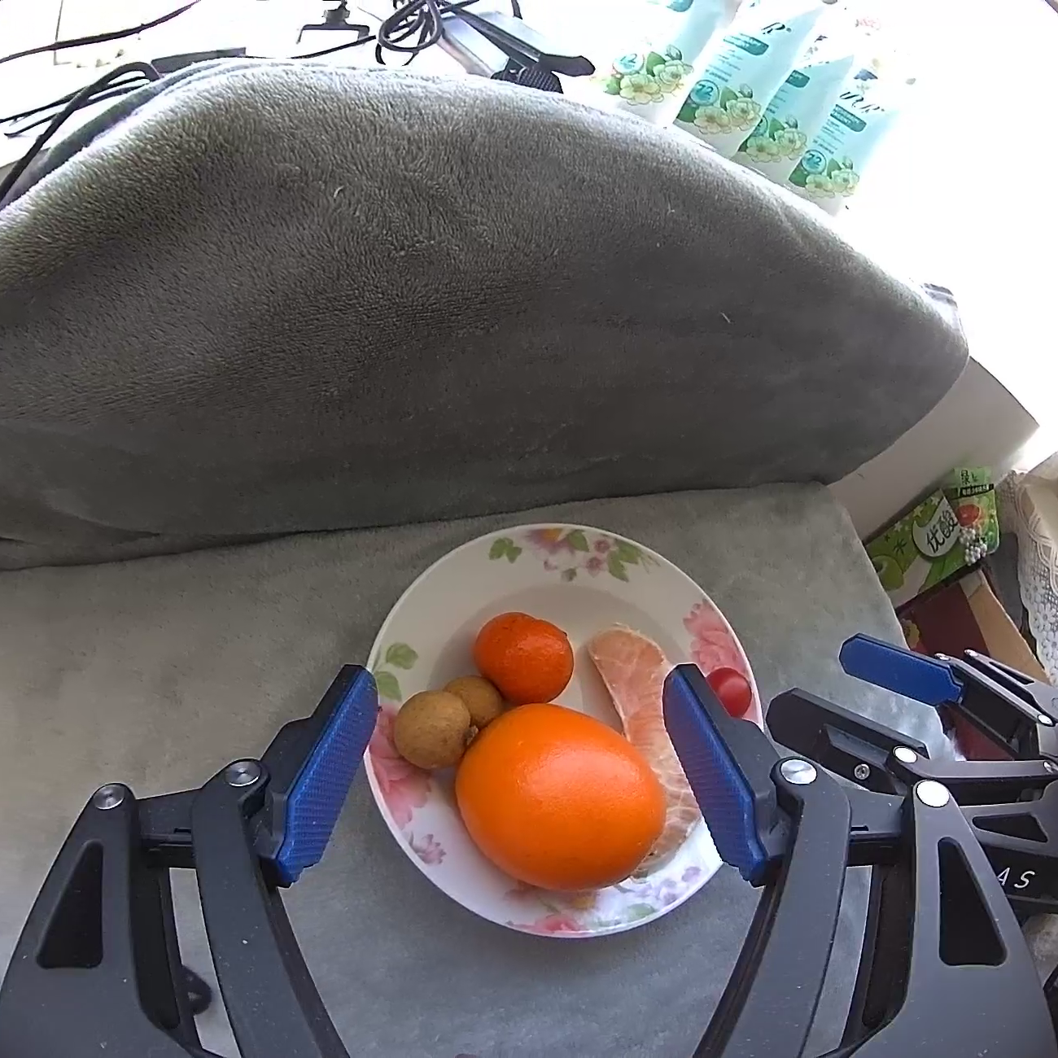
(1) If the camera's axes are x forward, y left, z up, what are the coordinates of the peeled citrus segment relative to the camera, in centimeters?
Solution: 21.0, -4.9, -6.4
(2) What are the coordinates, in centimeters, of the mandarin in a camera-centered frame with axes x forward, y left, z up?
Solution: 18.5, -0.1, -4.5
